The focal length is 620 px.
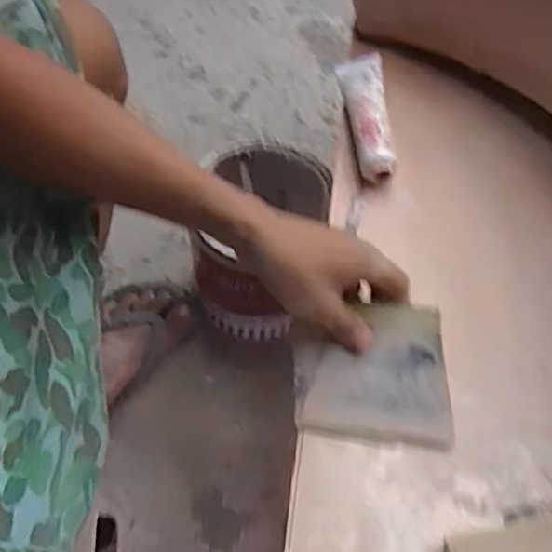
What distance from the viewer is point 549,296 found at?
53.7cm

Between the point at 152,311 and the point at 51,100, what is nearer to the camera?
the point at 51,100

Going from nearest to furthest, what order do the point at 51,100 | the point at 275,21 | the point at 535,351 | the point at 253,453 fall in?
the point at 51,100 → the point at 535,351 → the point at 253,453 → the point at 275,21

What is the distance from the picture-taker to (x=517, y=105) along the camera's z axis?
636 mm

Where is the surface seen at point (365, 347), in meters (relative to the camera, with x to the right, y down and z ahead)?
(0.069, 0.055, 0.484)

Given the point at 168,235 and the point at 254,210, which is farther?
the point at 168,235

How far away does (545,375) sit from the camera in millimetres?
508

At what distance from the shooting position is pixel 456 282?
55.1 cm

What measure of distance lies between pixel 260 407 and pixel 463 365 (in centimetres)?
32.3

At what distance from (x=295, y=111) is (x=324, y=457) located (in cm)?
66.3

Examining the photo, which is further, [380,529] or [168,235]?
[168,235]

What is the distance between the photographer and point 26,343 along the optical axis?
428mm

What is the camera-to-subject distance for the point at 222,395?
783mm

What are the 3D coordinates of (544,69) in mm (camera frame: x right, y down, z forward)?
(261, -201, 603)

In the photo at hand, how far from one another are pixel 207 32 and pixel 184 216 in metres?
0.761

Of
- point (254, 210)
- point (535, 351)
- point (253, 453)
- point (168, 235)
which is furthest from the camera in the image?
point (168, 235)

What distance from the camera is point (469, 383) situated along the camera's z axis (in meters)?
0.509

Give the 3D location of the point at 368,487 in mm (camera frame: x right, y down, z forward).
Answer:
(67, 155, 461)

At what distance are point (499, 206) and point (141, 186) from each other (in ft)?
1.135

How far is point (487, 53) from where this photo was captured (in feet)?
2.083

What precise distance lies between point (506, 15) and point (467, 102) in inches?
3.62

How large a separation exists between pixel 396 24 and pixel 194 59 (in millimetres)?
462

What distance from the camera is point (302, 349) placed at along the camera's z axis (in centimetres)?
48.8
